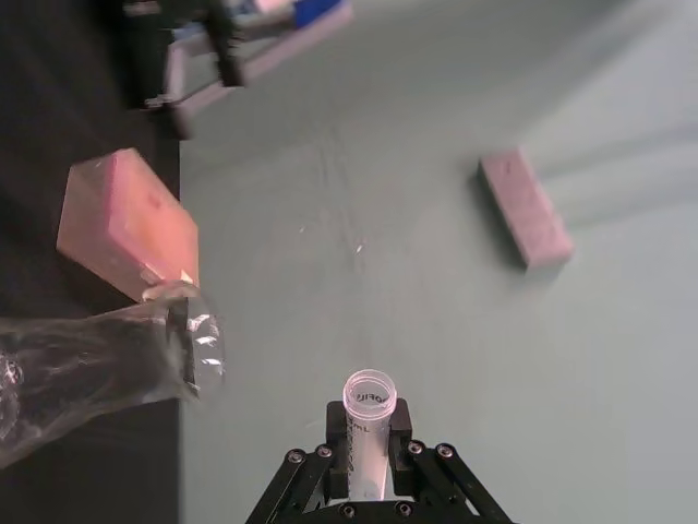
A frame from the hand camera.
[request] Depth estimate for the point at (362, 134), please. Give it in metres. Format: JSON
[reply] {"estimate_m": 1.016}
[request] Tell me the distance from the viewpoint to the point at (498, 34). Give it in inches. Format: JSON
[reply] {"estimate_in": 43.1}
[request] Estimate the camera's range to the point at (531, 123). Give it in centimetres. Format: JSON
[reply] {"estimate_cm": 95.0}
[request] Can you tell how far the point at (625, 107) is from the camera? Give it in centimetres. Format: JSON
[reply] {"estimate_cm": 92.8}
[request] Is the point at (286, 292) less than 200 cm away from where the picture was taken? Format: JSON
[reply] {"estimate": true}
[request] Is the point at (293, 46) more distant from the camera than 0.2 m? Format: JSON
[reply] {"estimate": true}
